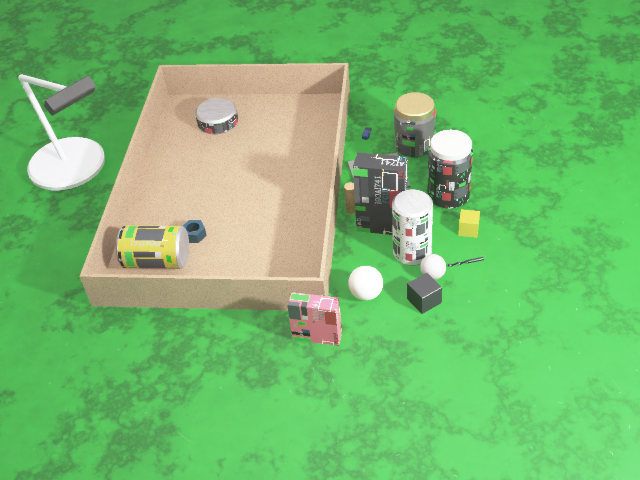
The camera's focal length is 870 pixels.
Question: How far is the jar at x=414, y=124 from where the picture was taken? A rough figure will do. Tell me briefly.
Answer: That's 1.6 m.

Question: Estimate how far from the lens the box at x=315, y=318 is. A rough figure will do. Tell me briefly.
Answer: I'd say 1.3 m.

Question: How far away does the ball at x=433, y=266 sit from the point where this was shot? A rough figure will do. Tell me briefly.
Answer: Maybe 1.4 m.

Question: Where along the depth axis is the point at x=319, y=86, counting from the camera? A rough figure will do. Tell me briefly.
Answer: Approximately 1.8 m.

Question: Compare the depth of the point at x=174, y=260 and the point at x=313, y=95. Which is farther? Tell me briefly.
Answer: The point at x=313, y=95, I'd say.

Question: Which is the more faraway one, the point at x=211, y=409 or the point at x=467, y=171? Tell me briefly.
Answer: the point at x=467, y=171

